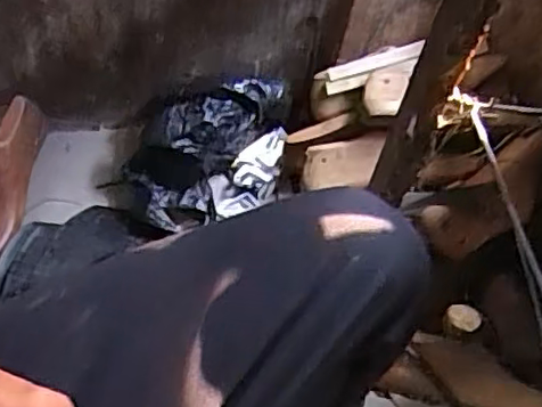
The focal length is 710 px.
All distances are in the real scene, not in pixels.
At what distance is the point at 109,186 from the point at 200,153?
0.136 metres

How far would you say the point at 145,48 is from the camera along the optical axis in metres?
0.897

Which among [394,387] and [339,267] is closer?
[339,267]

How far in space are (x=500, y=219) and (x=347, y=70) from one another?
251mm

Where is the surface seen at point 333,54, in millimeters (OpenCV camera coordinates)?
(79, -194, 936)

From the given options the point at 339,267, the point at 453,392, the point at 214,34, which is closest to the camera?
the point at 339,267

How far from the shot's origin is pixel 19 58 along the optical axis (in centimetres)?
89.4

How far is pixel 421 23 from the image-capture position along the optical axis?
2.932 ft

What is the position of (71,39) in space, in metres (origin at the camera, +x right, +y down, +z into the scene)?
(-0.250, -0.206, 0.870)

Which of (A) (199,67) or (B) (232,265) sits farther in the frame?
(A) (199,67)

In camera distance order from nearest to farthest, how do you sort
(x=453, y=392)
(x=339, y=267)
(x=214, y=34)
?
(x=339, y=267) < (x=453, y=392) < (x=214, y=34)

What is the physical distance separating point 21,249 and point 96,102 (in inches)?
8.80

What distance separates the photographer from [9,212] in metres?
0.875

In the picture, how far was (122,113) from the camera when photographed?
0.966m

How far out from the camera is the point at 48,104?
94.9 centimetres

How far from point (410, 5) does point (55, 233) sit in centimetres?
52.5

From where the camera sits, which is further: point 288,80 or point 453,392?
point 288,80

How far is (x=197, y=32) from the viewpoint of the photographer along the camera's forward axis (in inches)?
35.01

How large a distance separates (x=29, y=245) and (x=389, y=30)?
53.1 centimetres

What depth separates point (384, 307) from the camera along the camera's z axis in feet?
1.404

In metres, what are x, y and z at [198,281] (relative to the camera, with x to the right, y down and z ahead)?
(-0.042, 0.045, 0.412)

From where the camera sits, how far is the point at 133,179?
93.1 cm

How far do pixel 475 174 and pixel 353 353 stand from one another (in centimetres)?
49.7
